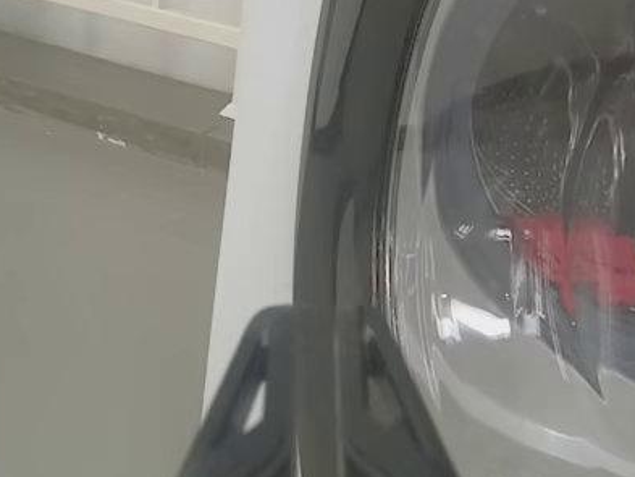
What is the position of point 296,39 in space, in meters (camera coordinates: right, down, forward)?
(-0.013, -0.129, 0.516)

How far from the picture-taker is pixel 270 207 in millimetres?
573

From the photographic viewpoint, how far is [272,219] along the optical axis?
1.875ft

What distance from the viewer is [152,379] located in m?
0.955

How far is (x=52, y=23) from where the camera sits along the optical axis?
1.745m

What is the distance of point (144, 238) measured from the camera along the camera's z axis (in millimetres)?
1279

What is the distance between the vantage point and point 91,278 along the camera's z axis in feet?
3.757

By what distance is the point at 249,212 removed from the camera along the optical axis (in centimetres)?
58.4

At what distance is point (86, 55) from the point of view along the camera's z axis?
1765mm

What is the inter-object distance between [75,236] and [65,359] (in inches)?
12.89

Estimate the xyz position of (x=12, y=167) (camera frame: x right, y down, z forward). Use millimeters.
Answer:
(-563, -129, 1451)

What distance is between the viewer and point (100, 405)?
2.950ft

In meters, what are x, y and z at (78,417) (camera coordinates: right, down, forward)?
(-0.267, 0.203, 0.875)
